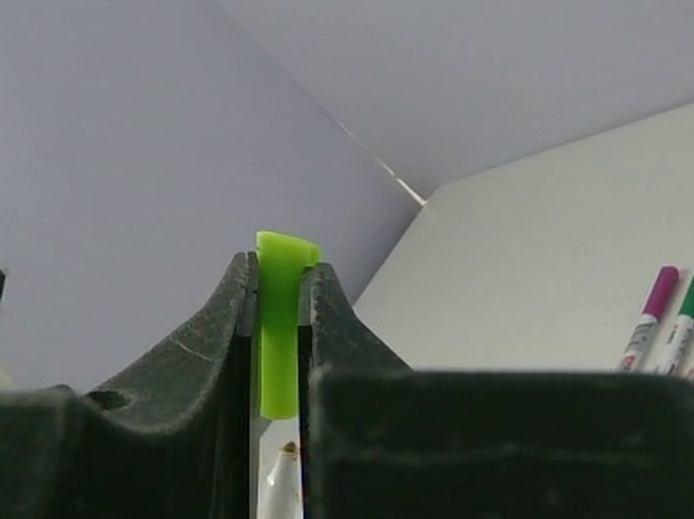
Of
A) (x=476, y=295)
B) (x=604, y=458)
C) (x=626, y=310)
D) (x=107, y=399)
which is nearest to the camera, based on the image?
(x=604, y=458)

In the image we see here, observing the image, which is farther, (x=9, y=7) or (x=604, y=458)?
(x=9, y=7)

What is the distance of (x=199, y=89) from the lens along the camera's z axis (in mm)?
861

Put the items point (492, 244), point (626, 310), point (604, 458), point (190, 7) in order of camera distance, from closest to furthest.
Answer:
point (604, 458), point (626, 310), point (492, 244), point (190, 7)

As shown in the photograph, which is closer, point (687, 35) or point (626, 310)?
point (626, 310)

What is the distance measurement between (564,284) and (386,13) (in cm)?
36.2

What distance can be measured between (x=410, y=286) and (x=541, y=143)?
0.717 ft

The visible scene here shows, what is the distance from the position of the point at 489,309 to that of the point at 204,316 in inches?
21.57

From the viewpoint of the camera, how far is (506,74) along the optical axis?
2.347 ft

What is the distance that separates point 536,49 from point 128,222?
49.4 cm

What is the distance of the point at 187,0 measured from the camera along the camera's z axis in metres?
0.86

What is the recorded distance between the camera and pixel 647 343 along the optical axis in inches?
18.10

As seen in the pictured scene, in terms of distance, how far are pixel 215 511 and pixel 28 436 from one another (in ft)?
0.16

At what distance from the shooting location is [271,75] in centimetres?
91.3

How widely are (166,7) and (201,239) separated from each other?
304 mm

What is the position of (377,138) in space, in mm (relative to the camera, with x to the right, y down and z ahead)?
(42, -168, 939)

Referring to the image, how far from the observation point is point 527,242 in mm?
666

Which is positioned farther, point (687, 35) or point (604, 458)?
point (687, 35)

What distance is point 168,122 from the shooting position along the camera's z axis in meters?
0.84

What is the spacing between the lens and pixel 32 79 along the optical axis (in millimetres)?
762

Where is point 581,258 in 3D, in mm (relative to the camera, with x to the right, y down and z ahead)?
(195, -2, 582)

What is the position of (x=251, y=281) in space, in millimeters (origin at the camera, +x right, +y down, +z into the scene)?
(-18, 4, 130)

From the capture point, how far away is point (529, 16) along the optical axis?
64.2cm
